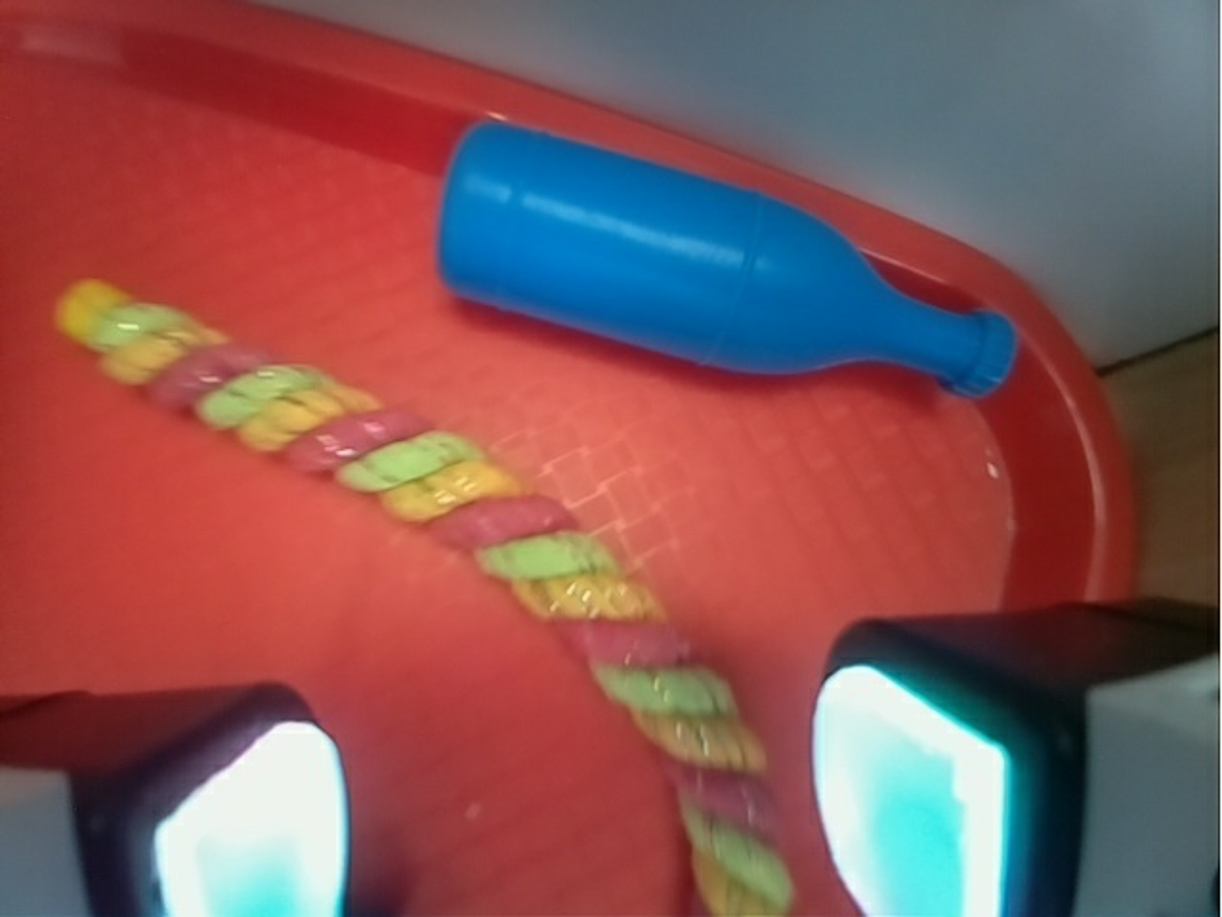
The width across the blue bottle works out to 31 mm.
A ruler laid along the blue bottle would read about 108 mm.
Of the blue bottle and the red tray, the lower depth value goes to the blue bottle.
